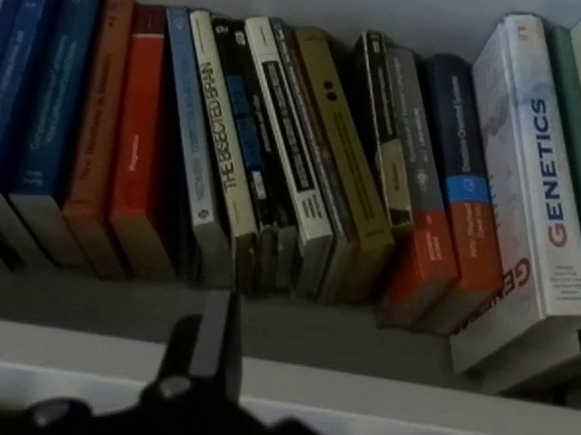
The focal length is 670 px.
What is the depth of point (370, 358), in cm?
68.4
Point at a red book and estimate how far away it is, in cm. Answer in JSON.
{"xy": [139, 209], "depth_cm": 54.8}
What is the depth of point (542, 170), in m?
0.538
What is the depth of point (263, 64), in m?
0.618
